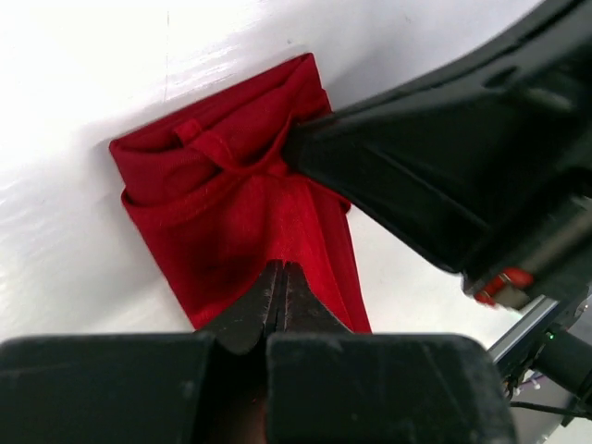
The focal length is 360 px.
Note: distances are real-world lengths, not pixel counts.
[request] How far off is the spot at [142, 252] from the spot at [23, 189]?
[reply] 1.7 inches.
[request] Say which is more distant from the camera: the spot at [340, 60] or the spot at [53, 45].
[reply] The spot at [340, 60].
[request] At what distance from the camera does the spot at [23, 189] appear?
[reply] 4.3 inches.
